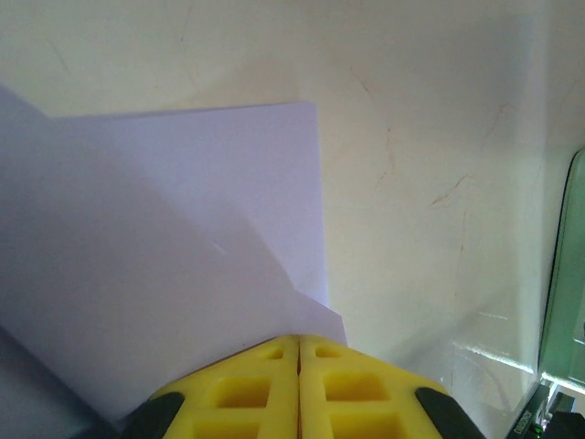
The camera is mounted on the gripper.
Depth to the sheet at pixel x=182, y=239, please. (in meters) 0.069
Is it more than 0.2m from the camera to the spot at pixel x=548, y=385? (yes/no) yes
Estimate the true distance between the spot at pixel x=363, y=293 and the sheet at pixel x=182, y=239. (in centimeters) 6.8
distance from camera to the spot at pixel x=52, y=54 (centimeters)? 5.0
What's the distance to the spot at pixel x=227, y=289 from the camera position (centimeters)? 7.8
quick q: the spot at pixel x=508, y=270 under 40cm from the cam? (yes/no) yes
